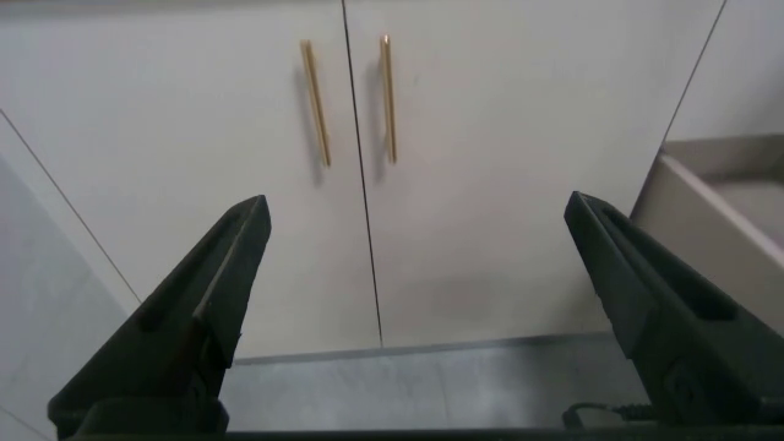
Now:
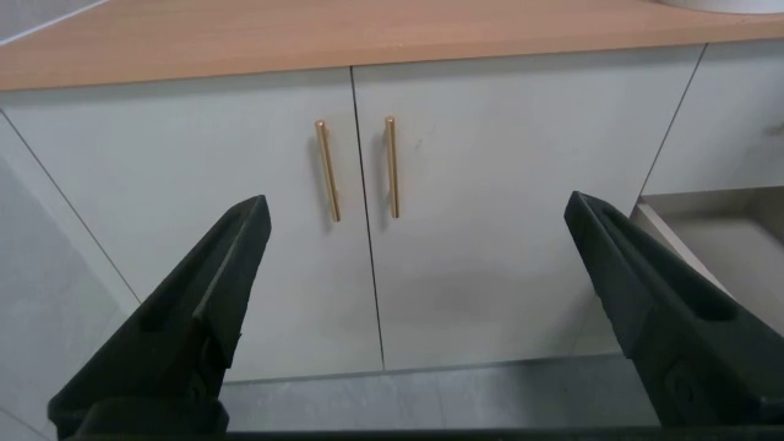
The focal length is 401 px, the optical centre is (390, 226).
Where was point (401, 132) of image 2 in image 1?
[397, 60]
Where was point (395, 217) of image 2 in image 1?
[392, 163]
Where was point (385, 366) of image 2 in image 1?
[383, 344]
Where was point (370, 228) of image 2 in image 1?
[365, 181]
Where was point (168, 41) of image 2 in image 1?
out of view
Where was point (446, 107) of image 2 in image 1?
[448, 30]
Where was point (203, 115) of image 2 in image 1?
[175, 38]
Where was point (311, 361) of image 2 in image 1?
[304, 339]
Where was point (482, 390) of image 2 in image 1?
[486, 370]
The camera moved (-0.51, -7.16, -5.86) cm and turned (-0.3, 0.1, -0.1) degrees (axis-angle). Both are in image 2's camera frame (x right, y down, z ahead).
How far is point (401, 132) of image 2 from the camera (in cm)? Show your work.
In image 1: (397, 60)
Lens distortion: small
Without the rotation = (397, 60) rotated by (0.3, -0.1, 0.1) degrees = (397, 58)
Shift in y = 58 - 132 = -74 px
Pixels from centre = 58 - 226 = -168 px
Depth = (focal length * move down - pixels from centre * move ahead) / shift = (401 * (-7.16) - (-168) * (-5.86)) / (-74) = (-2871.16 - 984.48) / (-74) = -3855.64 / (-74) = 52.1 cm
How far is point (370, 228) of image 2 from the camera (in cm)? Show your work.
In image 1: (365, 181)
Lens distortion: small
Without the rotation = (365, 181) rotated by (0.3, -0.1, 0.1) degrees = (364, 179)
Shift in y = 179 - 228 = -49 px
Pixels from centre = 179 - 226 = -47 px
Depth = (focal length * move down - pixels from centre * move ahead) / shift = (401 * (-7.16) - (-47) * (-5.86)) / (-49) = (-2871.16 - 275.42) / (-49) = -3146.58 / (-49) = 64.2 cm
